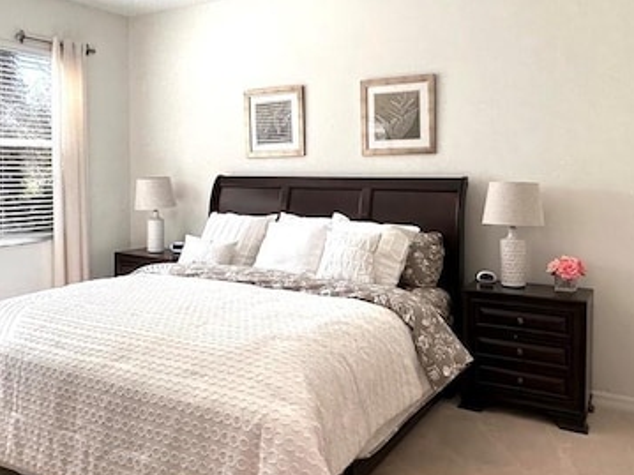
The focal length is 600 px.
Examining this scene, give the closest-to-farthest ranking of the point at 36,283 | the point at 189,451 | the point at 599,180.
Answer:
the point at 189,451 < the point at 599,180 < the point at 36,283

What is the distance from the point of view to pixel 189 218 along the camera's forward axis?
4994 mm

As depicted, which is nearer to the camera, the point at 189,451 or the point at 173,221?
the point at 189,451

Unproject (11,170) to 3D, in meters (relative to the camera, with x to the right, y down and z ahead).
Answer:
(-2.30, -0.50, 4.29)

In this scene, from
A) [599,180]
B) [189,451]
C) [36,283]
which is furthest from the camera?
[36,283]

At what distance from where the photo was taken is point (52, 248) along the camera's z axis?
15.1 ft

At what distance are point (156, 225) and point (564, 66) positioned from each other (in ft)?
10.5

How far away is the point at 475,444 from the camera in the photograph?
10.3ft

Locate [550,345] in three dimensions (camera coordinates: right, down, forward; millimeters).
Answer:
(1231, 561, 3332)

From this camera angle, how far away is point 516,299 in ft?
11.1

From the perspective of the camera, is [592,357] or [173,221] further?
[173,221]

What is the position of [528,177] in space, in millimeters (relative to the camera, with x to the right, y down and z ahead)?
(1280, -376, 3702)

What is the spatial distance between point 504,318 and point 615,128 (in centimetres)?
125

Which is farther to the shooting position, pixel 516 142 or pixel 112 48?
pixel 112 48

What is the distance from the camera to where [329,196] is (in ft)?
13.8

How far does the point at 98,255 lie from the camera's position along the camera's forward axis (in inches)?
198

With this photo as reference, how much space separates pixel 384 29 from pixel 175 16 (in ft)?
6.35

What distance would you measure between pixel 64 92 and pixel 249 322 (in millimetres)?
2937

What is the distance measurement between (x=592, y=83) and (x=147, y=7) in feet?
11.4

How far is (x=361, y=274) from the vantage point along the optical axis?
11.4 feet

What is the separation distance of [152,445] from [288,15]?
330 cm

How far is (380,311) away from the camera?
294 cm

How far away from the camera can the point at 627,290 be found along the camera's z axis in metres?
3.53
